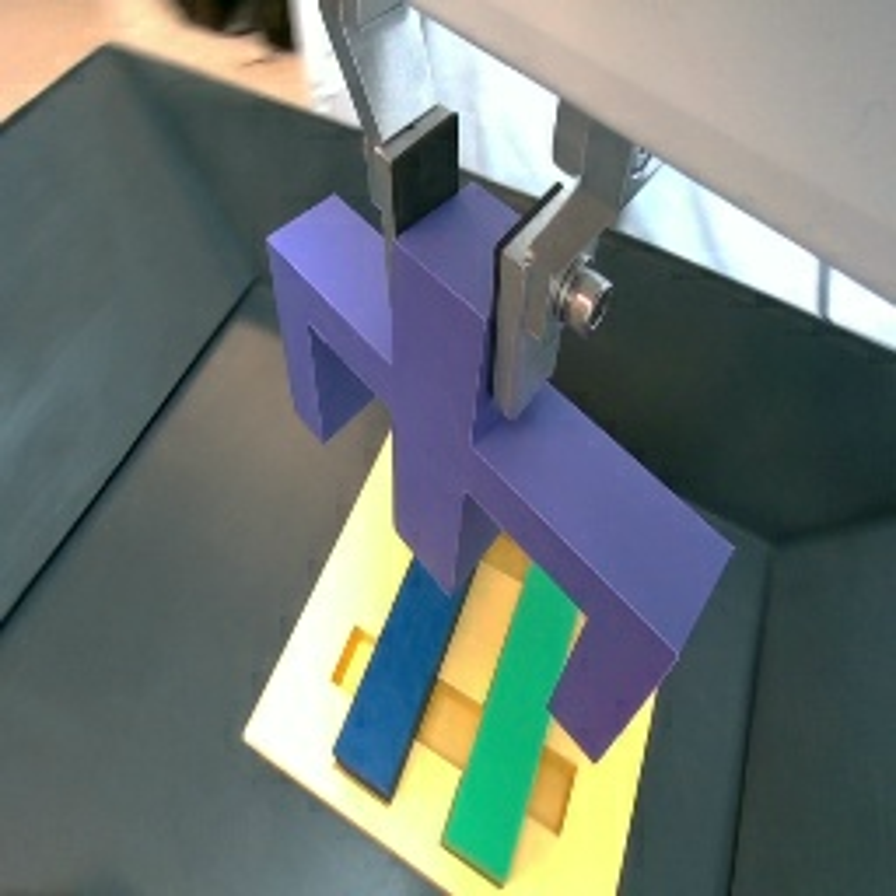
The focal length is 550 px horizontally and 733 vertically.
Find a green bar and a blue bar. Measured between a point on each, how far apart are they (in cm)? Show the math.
Green bar: at (519, 719), depth: about 31.9 cm
Blue bar: at (407, 666), depth: about 33.2 cm
Gap in the image plane: about 6.9 cm
Depth gap = 33.2 - 31.9 = 1.3 cm
Distance = sqrt(gap in the image plane^2 + depth gap^2) = sqrt(6.9^2 + 1.3^2) = 7.0 cm
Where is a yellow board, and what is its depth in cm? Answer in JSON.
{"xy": [334, 687], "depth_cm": 35.5}
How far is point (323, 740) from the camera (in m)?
0.340
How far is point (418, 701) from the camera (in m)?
0.324
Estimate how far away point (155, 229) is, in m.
0.521
